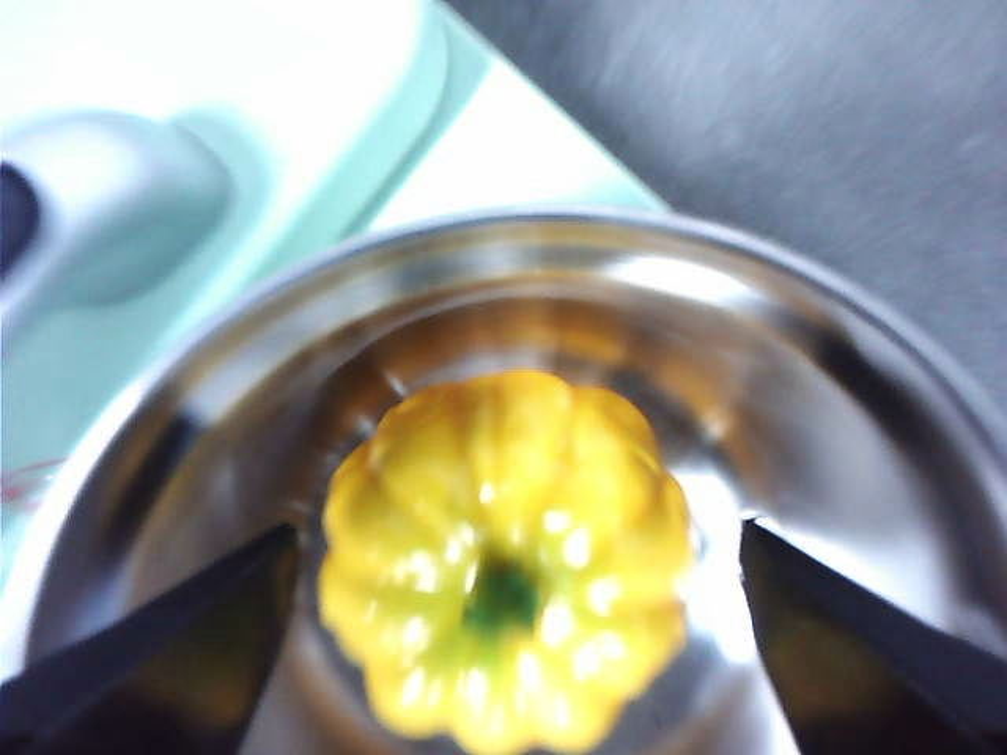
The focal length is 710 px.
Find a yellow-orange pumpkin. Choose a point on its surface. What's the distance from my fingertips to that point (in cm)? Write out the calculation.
Where the fingertips would meet: pixel (521, 545), depth ≈ 12.3 cm
Yellow-orange pumpkin: pixel (504, 551), depth ≈ 13.0 cm
Ahead = object depth - fingertip depth = 13.0 - 12.3 = 0.7 cm
Right of the fingertips ≈ -0.3 cm
Down from the fingertips ≈ 0.3 cm
Total distance = sqrt(ahead^2 + right^2 + down^2) = sqrt(0.7^2 + (-0.3)^2 + 0.3^2) = 0.8 cm
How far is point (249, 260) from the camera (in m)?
0.143
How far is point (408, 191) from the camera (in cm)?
17.0
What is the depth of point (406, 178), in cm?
17.0
